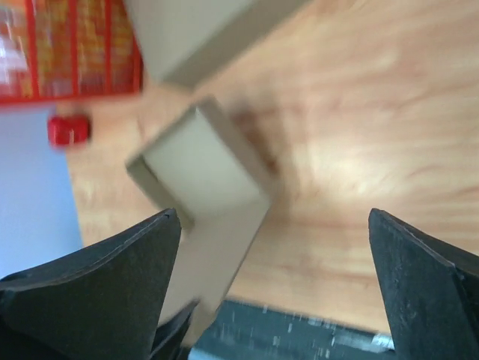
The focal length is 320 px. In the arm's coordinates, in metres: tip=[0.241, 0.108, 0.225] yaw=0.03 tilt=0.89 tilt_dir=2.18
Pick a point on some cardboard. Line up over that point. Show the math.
Cardboard: at (198, 172)
Spot straight below the gripper: (389, 164)
Gap right in the picture ≈ -0.236 m
Gap up in the picture ≈ -0.020 m
Picture right, in the arm's axes = (cos(yaw), sin(yaw)) = (cos(0.03), sin(0.03)) = (1.000, 0.030)
Picture up, in the arm's axes = (-sin(yaw), cos(yaw)) = (-0.030, 1.000)
Move = gap right × picture right + gap up × picture up = -0.236 × (1.000, 0.030) + (-0.020) × (-0.030, 1.000) = (-0.235, -0.027) m
Target = tip + move = (0.241, 0.108) + (-0.235, -0.027) = (0.006, 0.081) m
Distance to move = √((-0.235)² + (-0.027)²) = 0.237 m
Already lined up (within 0.02 m)? 0.237 ≥ 0.02, so no
